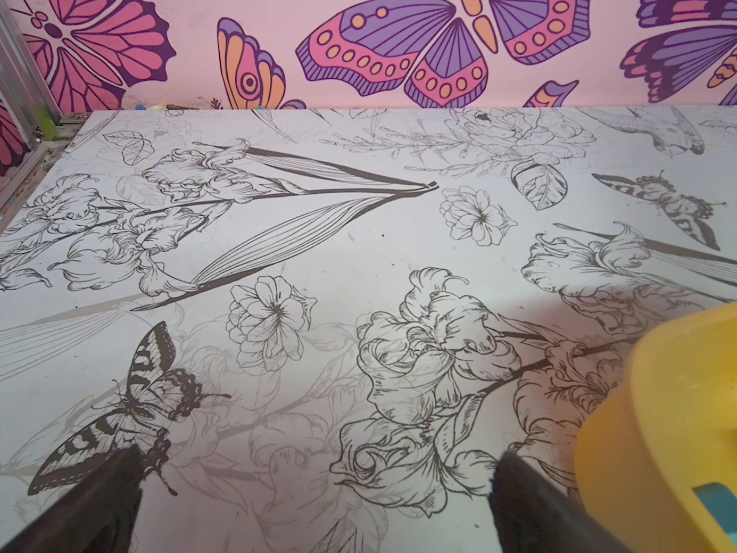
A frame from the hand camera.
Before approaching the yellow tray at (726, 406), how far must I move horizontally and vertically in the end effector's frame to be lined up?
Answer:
right by 20.5 centimetres, down by 5.2 centimetres
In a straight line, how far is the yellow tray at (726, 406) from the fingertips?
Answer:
approx. 22.3 centimetres
